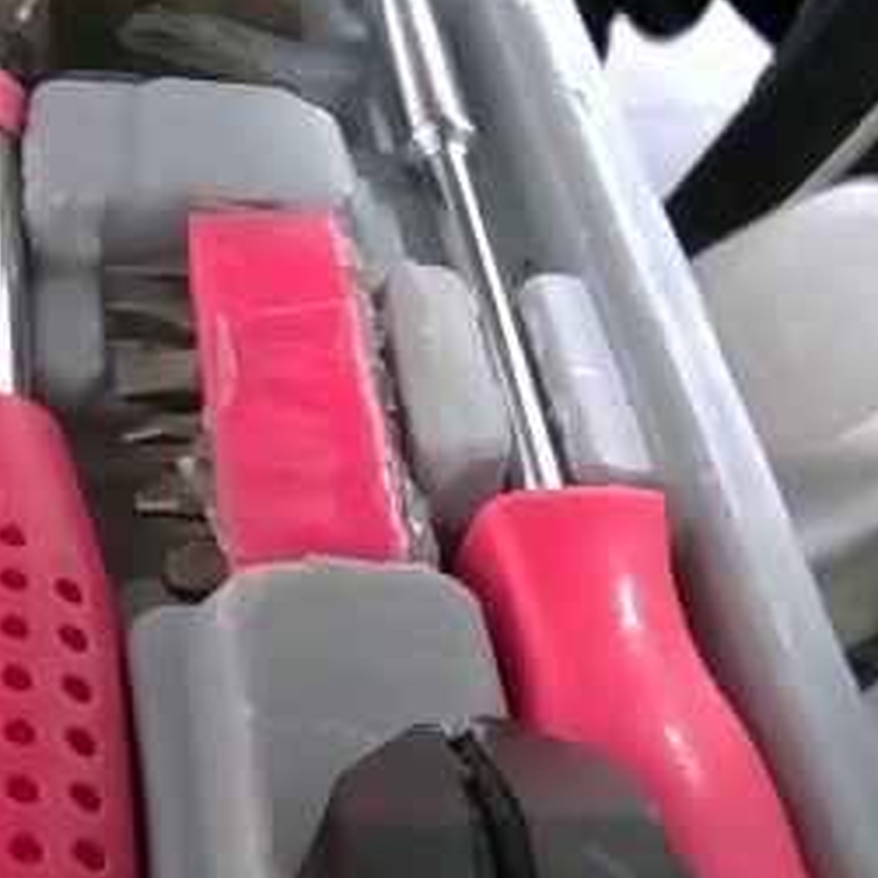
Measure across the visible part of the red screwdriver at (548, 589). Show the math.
Actual span ≈ 1.7 cm
Edge pixels: (486, 614), (665, 543)
Span in pixels = sqrt((665 - 486)^2 + (614 - 543)^2) = 193 px
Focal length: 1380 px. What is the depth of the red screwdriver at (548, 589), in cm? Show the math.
Depth = focal length * actual span / span in pixels = 1380 * 1.7 / 193 = 12.2 cm
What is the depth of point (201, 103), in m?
0.15
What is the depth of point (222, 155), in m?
0.14
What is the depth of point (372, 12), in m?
0.17
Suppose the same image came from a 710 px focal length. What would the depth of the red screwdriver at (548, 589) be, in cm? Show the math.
Depth = focal length * actual span / span in pixels = 710 * 1.7 / 193 = 6.3 cm
